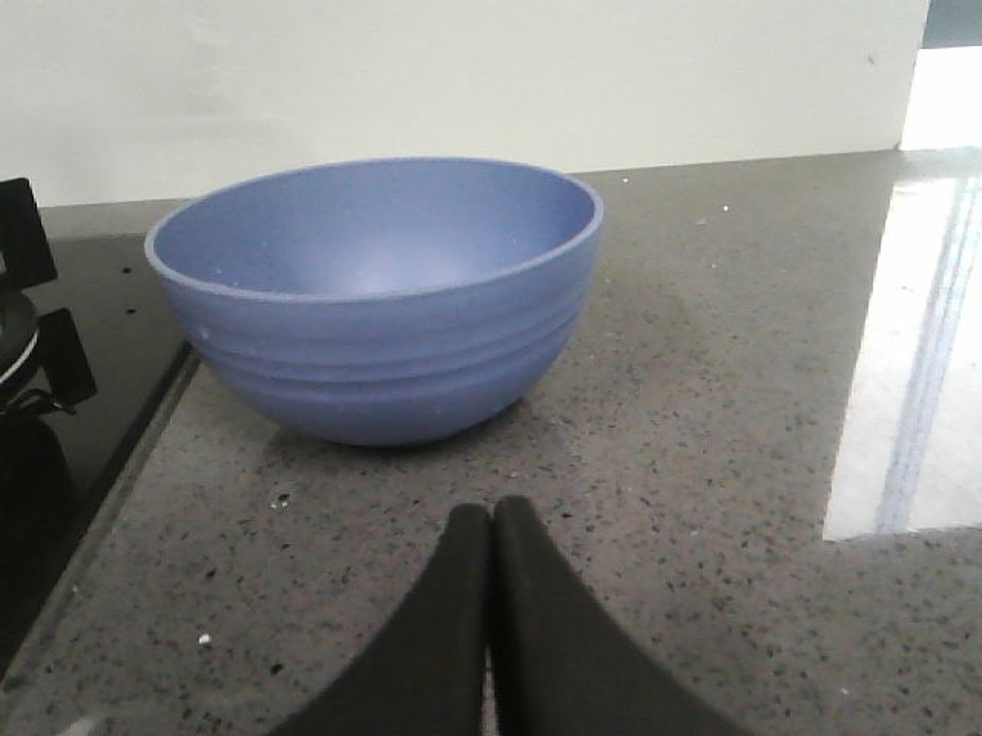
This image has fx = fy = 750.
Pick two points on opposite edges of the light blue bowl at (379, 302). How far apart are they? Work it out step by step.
Physical span ≈ 12.1 cm
Edges: (171, 301), (582, 301)
Span in the image = 582 - 171 = 411 px
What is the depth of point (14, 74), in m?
0.51
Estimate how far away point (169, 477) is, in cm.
25.1
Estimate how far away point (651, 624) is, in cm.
18.9
